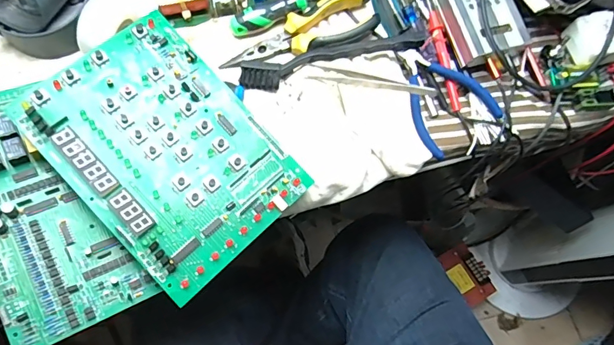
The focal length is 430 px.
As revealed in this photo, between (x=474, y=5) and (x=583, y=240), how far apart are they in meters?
0.58

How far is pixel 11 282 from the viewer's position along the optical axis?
0.32 m

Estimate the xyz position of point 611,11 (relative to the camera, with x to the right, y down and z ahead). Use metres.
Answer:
(0.291, -0.155, 0.447)

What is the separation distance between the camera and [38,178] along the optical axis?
353 mm

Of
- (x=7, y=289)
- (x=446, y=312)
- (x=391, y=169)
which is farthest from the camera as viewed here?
(x=446, y=312)

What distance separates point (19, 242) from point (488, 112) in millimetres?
444

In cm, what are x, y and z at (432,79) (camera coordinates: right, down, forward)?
(12.4, -9.2, 44.3)

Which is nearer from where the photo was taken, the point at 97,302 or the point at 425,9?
the point at 97,302

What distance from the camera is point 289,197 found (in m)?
0.38

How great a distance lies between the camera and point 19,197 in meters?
0.34

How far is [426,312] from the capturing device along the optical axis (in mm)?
532

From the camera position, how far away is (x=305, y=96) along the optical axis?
42.3 centimetres

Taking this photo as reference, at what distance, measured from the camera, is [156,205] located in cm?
34.4

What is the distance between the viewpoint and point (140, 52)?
37.2 cm

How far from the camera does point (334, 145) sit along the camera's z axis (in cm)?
40.9

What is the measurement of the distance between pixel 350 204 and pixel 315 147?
1.669ft

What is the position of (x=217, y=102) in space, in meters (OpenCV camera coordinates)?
(-0.081, -0.063, 0.381)

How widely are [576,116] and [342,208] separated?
0.50m

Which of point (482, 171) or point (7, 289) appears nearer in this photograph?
point (7, 289)

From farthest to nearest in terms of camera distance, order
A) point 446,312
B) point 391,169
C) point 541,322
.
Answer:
1. point 541,322
2. point 446,312
3. point 391,169

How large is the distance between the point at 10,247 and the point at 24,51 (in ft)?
0.68

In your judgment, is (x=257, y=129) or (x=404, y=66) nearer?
(x=257, y=129)

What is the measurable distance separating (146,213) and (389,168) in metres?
0.22
